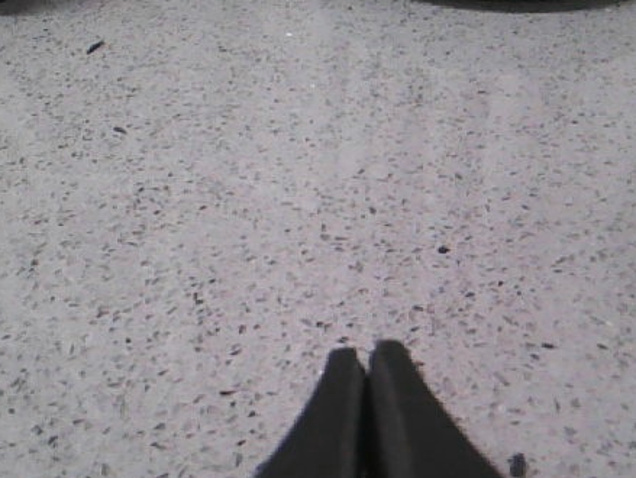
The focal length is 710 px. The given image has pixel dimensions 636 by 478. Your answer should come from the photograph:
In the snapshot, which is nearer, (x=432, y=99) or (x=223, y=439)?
(x=223, y=439)

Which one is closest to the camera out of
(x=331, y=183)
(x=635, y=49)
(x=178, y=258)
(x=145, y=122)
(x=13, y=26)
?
(x=178, y=258)

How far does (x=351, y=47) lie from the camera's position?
0.312m

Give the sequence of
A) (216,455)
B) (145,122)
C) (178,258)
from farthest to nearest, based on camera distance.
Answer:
(145,122)
(178,258)
(216,455)

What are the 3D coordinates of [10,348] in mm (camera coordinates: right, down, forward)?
(-76, 27, 186)

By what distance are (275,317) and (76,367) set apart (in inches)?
1.94

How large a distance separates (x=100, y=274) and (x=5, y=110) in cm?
10.9

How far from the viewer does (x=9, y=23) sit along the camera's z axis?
1.113ft

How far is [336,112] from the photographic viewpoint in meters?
0.270

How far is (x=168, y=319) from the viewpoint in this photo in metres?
0.191

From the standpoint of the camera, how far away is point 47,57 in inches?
12.26

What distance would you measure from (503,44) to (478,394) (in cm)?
19.3

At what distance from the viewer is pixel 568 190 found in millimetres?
226

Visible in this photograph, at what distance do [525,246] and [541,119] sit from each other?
0.075 m

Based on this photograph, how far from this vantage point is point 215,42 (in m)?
0.319

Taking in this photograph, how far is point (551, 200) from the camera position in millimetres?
222

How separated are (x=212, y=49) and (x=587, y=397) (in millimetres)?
221

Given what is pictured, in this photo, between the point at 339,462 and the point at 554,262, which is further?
the point at 554,262

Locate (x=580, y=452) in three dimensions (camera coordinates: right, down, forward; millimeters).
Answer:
(57, 47, 154)

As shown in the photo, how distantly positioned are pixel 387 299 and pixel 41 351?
8.8 centimetres

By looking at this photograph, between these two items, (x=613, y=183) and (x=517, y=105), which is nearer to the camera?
(x=613, y=183)

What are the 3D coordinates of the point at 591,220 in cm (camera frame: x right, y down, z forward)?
(8.4, -0.6, 21.4)

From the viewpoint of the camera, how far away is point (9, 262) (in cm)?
21.0
